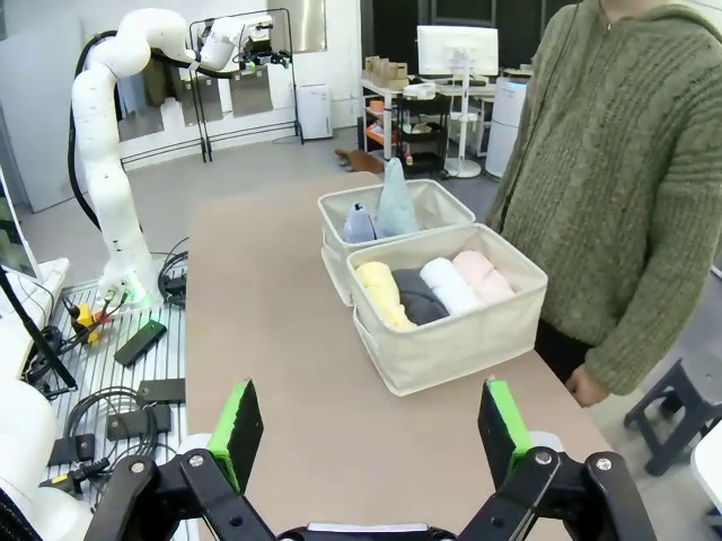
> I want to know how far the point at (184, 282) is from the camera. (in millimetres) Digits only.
1062
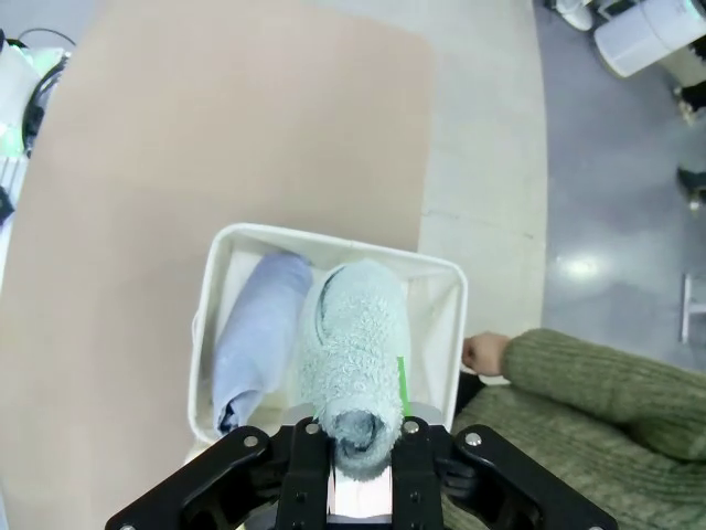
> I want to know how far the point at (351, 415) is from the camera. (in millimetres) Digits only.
106
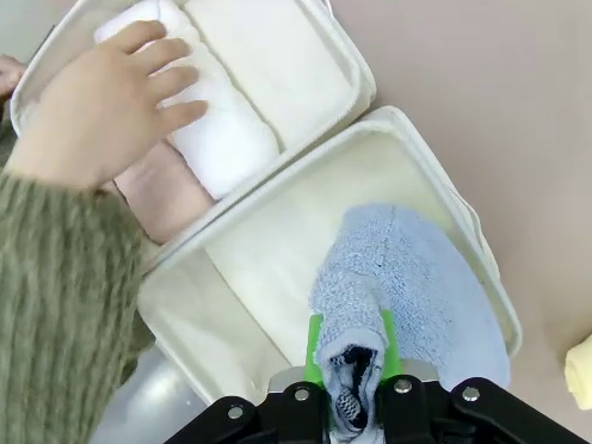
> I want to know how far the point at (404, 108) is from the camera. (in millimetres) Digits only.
403
